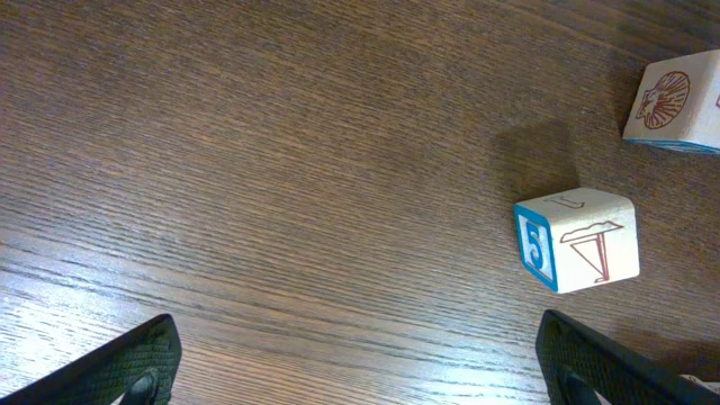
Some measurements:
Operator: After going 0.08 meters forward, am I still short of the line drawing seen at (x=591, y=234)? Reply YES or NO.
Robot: NO
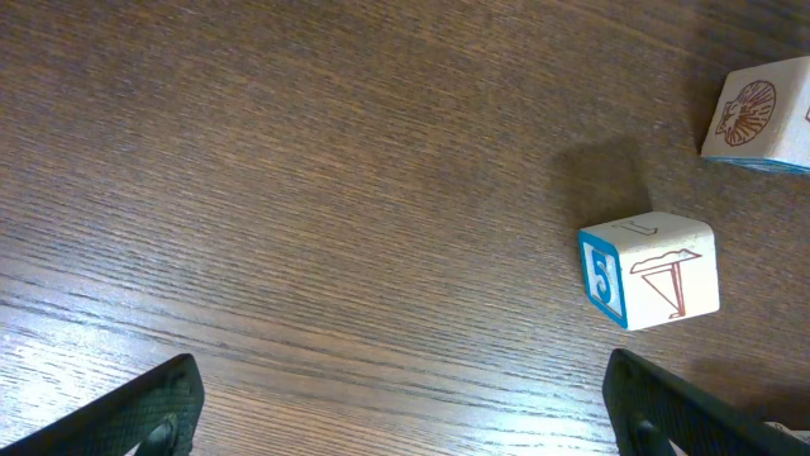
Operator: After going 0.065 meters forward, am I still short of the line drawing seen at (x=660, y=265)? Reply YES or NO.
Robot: NO
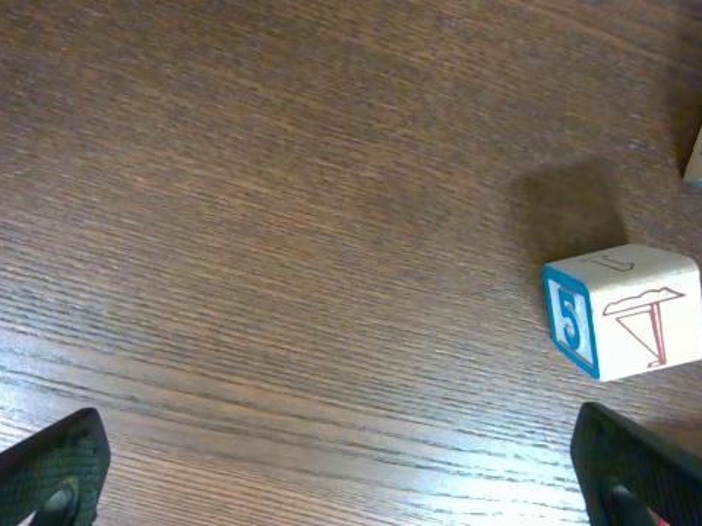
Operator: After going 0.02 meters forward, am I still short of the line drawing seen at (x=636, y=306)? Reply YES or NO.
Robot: YES
